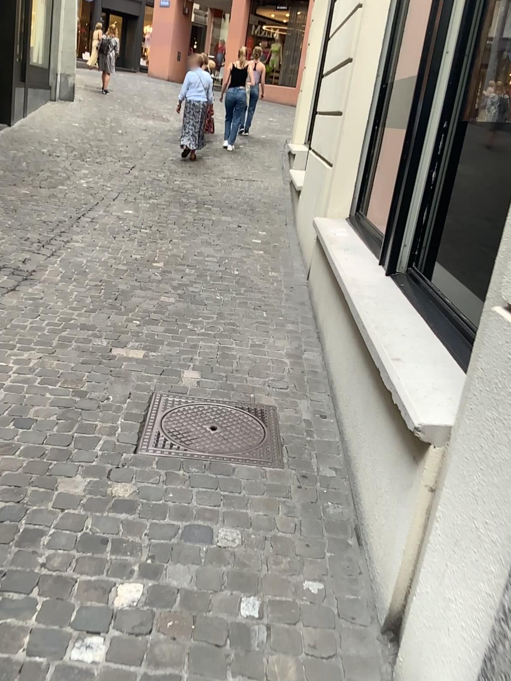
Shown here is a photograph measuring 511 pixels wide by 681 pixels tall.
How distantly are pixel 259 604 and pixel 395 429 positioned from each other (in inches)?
27.5

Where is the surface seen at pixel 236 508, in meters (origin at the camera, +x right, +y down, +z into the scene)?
(-0.07, 0.59, 2.49)

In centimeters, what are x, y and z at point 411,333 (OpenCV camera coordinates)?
(54, -2, 247)

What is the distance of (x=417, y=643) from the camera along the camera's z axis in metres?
1.69

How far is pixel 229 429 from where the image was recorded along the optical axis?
3065mm

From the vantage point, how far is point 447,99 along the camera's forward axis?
322 cm

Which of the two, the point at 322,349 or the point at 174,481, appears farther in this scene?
the point at 322,349

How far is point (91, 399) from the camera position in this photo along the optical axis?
314cm

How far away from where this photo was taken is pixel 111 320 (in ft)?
13.6

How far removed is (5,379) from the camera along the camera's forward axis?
3.22 metres

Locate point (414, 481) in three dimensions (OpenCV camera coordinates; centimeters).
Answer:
(46, 41, 203)

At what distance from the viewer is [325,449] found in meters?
2.99

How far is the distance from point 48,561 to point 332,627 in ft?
2.78

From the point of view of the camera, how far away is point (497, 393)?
4.69ft

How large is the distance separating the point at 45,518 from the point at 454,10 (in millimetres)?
2729

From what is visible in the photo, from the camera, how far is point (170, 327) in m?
4.17

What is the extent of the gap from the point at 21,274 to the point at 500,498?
400 cm

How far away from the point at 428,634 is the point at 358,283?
1829 millimetres

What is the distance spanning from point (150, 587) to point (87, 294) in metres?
2.81
